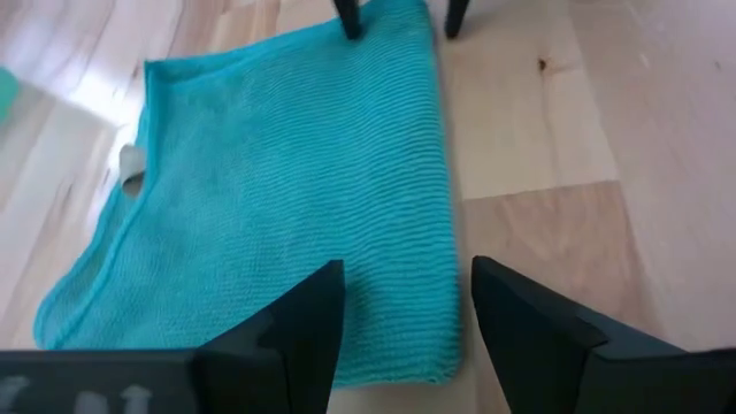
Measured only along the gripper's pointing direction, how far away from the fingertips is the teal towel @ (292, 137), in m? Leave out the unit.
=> 0.047
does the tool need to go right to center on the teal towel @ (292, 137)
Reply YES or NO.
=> NO
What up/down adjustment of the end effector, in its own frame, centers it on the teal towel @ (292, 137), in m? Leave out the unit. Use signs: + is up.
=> 0.033
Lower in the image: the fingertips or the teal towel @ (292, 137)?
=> the fingertips
